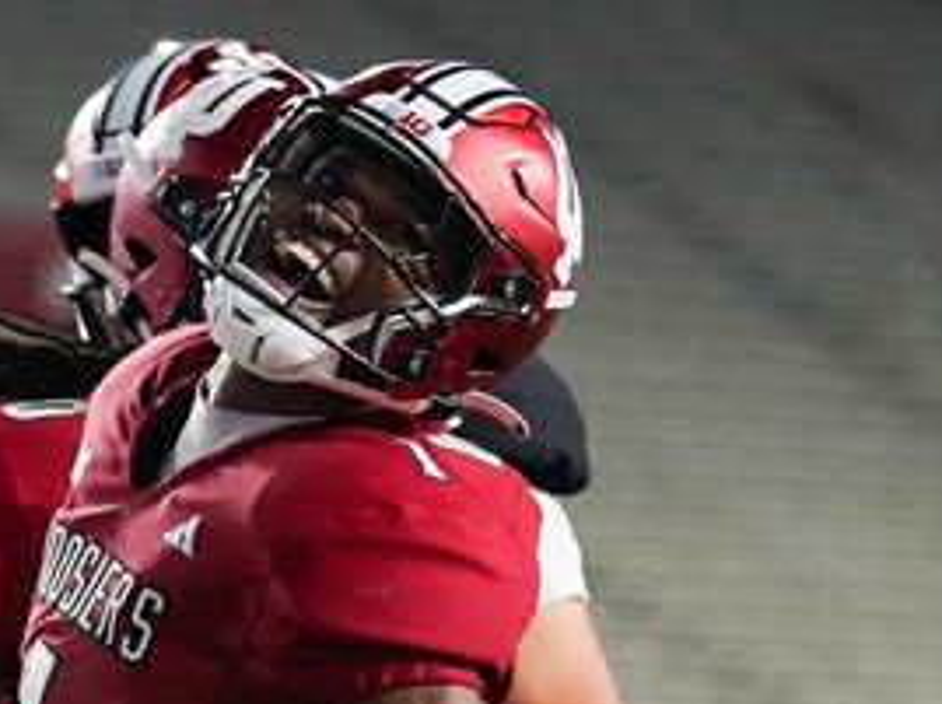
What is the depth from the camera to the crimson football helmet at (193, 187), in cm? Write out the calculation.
Edges: (283, 59), (126, 341)
Physical span parallel to the image plane ≈ 31.6 cm
Span in pixels = √((283 − 126)² + (341 − 59)²) = 323 px
Focal length ≈ 9480 px
Distance from the camera = focal length × physical span / span in pixels = 9480 × 31.6 / 323 = 927.5 cm
